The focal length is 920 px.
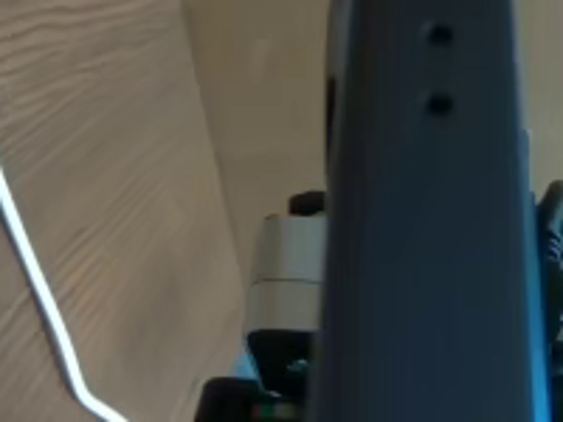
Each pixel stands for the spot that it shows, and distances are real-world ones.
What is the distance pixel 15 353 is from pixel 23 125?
14.8 centimetres

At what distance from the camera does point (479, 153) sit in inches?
3.13

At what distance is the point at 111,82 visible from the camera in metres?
0.756

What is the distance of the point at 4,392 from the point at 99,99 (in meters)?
0.262

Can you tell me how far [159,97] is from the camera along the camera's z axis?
2.795ft

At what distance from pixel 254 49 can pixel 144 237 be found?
254 mm

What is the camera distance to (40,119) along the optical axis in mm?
642

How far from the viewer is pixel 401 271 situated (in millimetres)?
73

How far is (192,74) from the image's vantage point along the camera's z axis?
941 millimetres

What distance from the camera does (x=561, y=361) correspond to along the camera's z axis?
27.0 centimetres

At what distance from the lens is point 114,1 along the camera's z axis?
0.780 metres

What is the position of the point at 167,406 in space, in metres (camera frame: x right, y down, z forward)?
(-0.098, 0.171, 0.797)

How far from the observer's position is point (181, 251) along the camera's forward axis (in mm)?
863

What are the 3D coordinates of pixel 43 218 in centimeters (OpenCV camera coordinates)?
(-15.6, 0.7, 63.0)

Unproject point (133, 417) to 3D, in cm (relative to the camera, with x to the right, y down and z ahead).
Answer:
(-11.6, 16.5, 72.6)
